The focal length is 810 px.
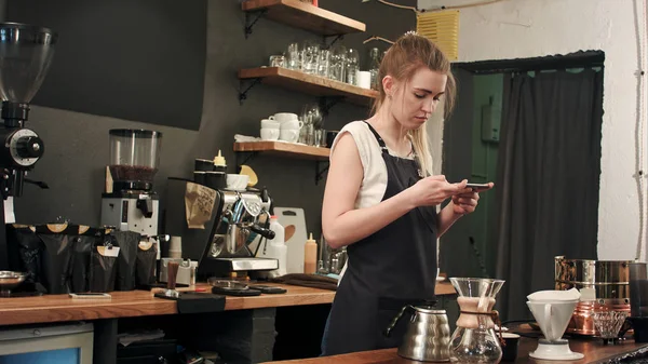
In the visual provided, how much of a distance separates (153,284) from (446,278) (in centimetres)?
228

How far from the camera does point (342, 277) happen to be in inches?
92.0

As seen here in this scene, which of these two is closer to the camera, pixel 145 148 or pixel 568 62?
pixel 145 148

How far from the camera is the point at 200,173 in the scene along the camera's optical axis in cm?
394

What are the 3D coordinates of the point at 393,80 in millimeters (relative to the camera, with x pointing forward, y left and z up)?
(2332, -201, 293)

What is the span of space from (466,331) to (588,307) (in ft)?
2.89

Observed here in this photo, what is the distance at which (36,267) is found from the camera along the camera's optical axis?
3.03 metres

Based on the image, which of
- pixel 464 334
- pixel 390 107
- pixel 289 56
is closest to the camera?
pixel 464 334

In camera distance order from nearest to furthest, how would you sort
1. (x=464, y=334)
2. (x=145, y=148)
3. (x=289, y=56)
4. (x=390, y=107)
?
1. (x=464, y=334)
2. (x=390, y=107)
3. (x=145, y=148)
4. (x=289, y=56)

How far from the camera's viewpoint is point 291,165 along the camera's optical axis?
4707 millimetres

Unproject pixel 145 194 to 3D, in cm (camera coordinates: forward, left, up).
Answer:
(349, 77, -6)

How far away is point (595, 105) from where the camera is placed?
5.09 meters

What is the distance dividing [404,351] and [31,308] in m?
1.29

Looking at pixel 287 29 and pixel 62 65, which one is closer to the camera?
pixel 62 65

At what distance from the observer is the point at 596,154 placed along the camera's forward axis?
504 cm

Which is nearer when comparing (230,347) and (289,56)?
(230,347)

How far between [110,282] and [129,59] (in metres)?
1.14

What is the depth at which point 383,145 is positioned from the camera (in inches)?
91.5

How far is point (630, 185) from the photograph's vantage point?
4.70 metres

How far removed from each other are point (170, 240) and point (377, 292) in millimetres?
1742

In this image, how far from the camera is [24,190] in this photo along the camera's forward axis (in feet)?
11.1

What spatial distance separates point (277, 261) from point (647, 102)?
7.69 ft

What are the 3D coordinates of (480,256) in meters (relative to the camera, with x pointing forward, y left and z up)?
(5.99, -1.16, -0.55)
